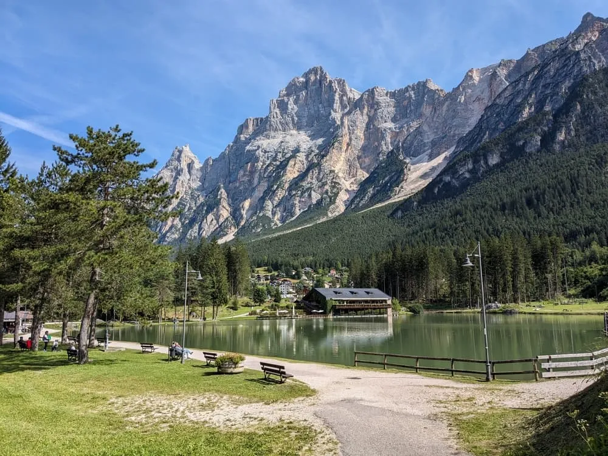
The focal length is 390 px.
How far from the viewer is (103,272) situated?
26500 mm

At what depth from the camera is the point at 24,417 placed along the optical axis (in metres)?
13.0

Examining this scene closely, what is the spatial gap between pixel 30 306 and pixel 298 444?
128 ft

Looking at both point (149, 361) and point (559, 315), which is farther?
point (559, 315)

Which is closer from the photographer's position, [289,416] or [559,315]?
[289,416]

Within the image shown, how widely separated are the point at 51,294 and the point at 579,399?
37807 mm

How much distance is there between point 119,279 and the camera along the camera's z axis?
25.8 metres

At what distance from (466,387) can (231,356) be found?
43.8 feet

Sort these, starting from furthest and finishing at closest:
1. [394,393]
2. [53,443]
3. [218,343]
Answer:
[218,343]
[394,393]
[53,443]

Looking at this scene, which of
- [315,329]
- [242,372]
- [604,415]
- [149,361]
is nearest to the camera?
[604,415]

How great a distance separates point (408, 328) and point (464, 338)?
1720 centimetres

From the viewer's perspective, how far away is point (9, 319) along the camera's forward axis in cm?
7194

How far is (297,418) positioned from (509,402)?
8.58m

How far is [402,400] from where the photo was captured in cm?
1636

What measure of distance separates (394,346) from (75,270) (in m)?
31.5

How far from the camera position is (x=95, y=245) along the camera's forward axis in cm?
2600

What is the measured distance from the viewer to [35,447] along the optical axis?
9.85 m

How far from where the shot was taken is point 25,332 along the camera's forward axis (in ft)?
214

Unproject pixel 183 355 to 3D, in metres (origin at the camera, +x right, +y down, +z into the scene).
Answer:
(-8.87, 9.36, 28.61)

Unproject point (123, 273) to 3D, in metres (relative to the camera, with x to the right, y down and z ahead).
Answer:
(-11.98, 3.04, 25.80)

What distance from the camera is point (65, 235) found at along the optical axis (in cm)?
2511

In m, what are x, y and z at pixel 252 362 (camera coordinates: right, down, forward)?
(-3.99, 10.45, 30.22)

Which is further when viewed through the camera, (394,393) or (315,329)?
(315,329)
